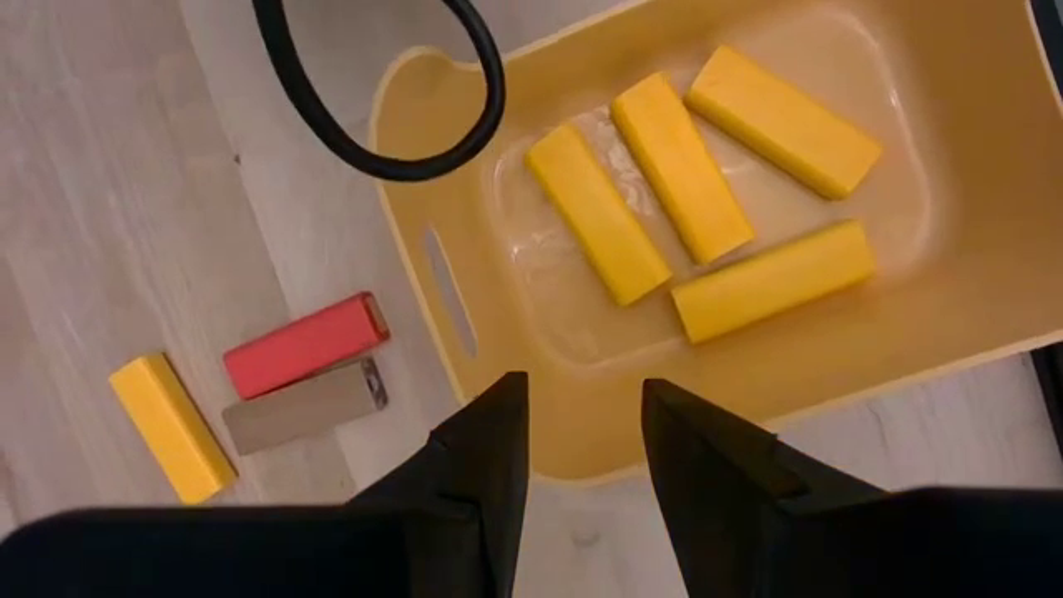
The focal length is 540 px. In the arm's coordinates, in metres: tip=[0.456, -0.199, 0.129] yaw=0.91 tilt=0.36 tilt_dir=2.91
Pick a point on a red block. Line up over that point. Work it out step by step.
Red block: at (338, 333)
Going straight down, the gripper lands at: (603, 335)
Error right in the image ≈ -0.117 m
Error up in the image ≈ -0.001 m
Image right, in the arm's axes = (cos(yaw), sin(yaw)) = (cos(0.91), sin(0.91)) = (0.614, 0.790)
Image up, in the arm's axes = (-sin(yaw), cos(yaw)) = (-0.790, 0.614)
Move = error right * image right + error up * image up = -0.117 * (0.614, 0.790) + (-0.001) * (-0.790, 0.614) = (-0.071, -0.093) m
Target = tip + move = (0.456, -0.199) + (-0.071, -0.093) = (0.385, -0.292) m
Distance to move = sqrt((-0.071)^2 + (-0.093)^2) = 0.117 m
Already lined up (within 0.02 m)? 0.117 >= 0.02, so no
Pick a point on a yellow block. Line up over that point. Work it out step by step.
Yellow block: at (748, 100)
Going straight down, the gripper lands at: (603, 335)
Error right in the image ≈ 0.056 m
Error up in the image ≈ 0.093 m
Image right, in the arm's axes = (cos(yaw), sin(yaw)) = (cos(0.91), sin(0.91)) = (0.614, 0.790)
Image up, in the arm's axes = (-sin(yaw), cos(yaw)) = (-0.790, 0.614)
Move = error right * image right + error up * image up = 0.056 * (0.614, 0.790) + 0.093 * (-0.790, 0.614) = (-0.039, 0.101) m
Target = tip + move = (0.456, -0.199) + (-0.039, 0.101) = (0.417, -0.098) m
Distance to move = sqrt((-0.039)^2 + 0.101^2) = 0.108 m
Already lined up (within 0.02 m)? 0.108 >= 0.02, so no
